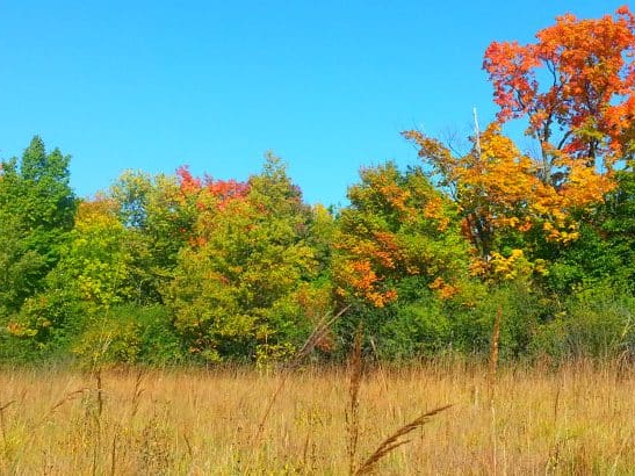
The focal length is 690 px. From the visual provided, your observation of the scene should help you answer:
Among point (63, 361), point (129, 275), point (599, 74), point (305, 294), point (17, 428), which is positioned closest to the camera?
point (17, 428)

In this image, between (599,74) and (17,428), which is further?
(599,74)

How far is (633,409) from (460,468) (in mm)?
2712

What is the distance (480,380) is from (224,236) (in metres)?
12.4

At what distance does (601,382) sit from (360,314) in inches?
383

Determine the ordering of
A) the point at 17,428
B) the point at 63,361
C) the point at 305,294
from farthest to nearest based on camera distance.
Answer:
the point at 305,294, the point at 63,361, the point at 17,428

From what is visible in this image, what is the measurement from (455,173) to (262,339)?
754 cm

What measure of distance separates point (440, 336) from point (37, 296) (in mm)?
13833

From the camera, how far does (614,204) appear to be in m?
19.3

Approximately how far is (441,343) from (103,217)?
2480cm

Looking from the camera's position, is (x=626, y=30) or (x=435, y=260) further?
(x=626, y=30)

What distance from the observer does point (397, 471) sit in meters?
3.61

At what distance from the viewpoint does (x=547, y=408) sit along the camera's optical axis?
5.90 m

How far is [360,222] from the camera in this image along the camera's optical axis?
58.0ft

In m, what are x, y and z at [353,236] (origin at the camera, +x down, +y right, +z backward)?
(-0.04, 0.93, -17.65)

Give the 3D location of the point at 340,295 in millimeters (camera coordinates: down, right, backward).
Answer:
(1425, 592, -17199)

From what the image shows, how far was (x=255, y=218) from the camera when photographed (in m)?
20.0

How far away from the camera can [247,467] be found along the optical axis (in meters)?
3.57

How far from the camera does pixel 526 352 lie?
14064 millimetres

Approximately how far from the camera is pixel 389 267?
56.0ft

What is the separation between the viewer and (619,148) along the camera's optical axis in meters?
20.6

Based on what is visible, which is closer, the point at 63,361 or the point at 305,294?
the point at 63,361

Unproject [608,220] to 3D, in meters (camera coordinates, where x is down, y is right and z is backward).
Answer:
(-0.50, 8.18, -19.00)
